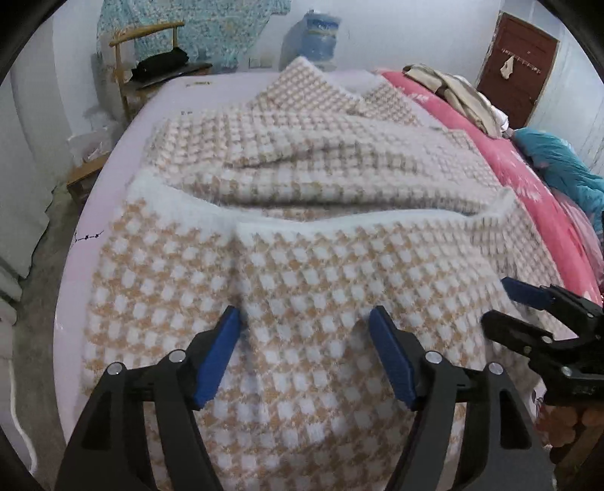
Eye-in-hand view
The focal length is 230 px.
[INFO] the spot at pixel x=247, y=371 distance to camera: 0.092 metres.
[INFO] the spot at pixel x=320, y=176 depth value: 0.152 metres.
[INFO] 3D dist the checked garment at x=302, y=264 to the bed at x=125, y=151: 0.269 metres.
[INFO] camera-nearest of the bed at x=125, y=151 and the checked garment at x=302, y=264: The checked garment.
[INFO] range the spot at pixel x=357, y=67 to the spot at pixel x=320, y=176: 1.908 metres.
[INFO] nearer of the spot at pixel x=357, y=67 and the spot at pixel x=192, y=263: The spot at pixel x=192, y=263.
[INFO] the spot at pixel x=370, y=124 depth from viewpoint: 0.209 metres.
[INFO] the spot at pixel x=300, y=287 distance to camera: 0.111 metres.
